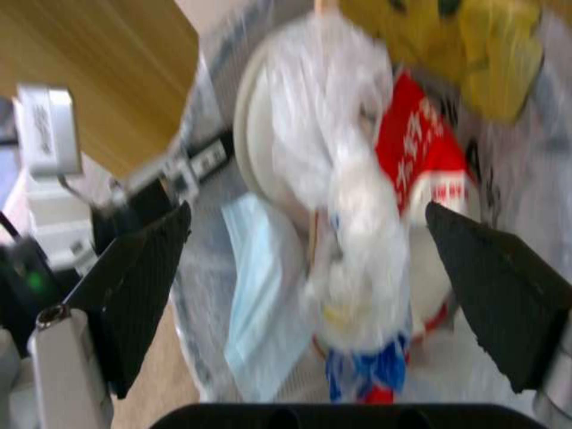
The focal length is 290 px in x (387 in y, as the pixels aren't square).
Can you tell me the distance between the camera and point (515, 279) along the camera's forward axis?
7.7 cm

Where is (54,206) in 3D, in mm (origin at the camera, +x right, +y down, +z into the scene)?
(-122, -3, 149)

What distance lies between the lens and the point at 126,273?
79mm

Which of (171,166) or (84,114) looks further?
(84,114)

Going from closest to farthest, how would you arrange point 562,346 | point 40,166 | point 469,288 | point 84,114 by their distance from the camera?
point 562,346, point 469,288, point 40,166, point 84,114

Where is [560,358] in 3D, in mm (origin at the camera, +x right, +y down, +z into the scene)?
(65, 26, 68)

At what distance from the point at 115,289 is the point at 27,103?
0.374ft

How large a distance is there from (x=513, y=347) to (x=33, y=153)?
7.97 inches

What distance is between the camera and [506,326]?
8.1 cm

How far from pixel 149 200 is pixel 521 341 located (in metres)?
0.179

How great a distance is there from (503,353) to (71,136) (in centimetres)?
19.3

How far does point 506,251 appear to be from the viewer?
0.272 ft

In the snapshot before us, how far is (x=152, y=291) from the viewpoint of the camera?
91 mm

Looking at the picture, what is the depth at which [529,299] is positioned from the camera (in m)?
0.073

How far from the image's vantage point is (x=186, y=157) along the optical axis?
0.166 metres

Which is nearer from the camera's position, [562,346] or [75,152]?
[562,346]

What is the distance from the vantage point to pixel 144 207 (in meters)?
0.173

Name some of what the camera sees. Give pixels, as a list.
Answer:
- blue face mask (261, 297)
- red wrapper (423, 143)
